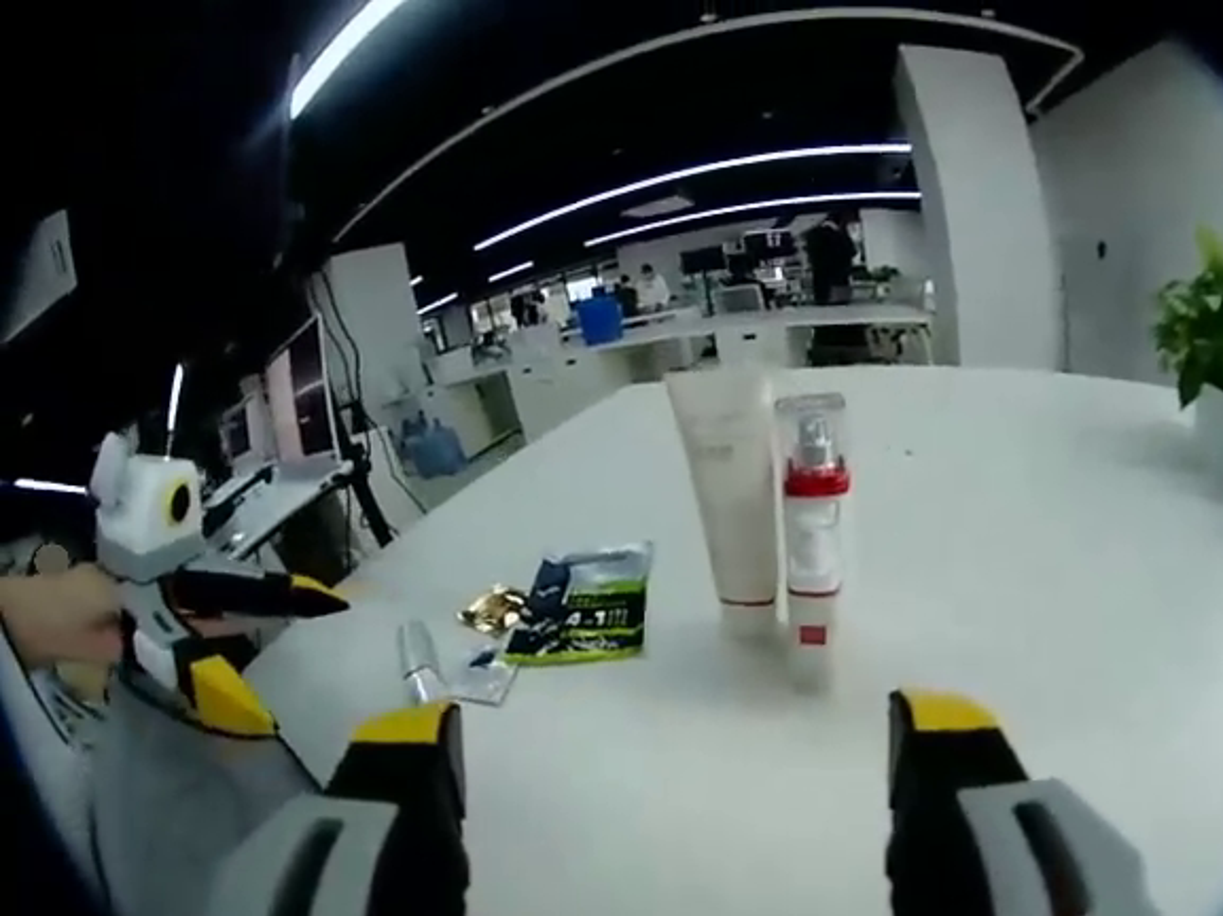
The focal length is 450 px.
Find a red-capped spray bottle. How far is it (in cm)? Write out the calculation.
Location: (817, 478)
Edge pixels: (785, 538), (843, 534)
Span in the image = sqrt((843 - 785)^2 + (538 - 534)^2) = 58 px
Actual span: about 3.0 cm
Distance = focal length * actual span / span in the image = 450 * 3.0 / 58 = 23.3 cm
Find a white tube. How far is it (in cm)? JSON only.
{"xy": [723, 408], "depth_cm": 24.0}
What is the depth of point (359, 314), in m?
3.239
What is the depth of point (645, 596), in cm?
37.1
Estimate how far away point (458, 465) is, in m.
3.329
